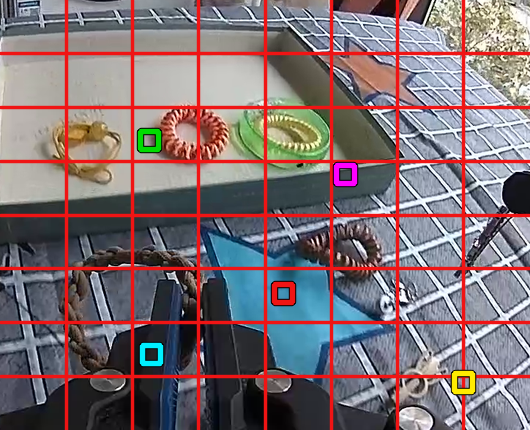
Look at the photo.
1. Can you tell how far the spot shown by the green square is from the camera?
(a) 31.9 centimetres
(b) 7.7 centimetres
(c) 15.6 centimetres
a
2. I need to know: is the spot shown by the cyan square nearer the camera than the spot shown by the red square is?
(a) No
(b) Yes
b
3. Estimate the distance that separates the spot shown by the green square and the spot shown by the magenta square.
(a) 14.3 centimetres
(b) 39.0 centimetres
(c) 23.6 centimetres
a
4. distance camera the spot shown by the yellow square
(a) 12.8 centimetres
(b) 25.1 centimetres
b
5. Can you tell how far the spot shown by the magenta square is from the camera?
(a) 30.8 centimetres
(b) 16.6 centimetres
a
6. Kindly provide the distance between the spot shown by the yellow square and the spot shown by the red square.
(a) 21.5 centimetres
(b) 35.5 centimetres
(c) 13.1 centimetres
c
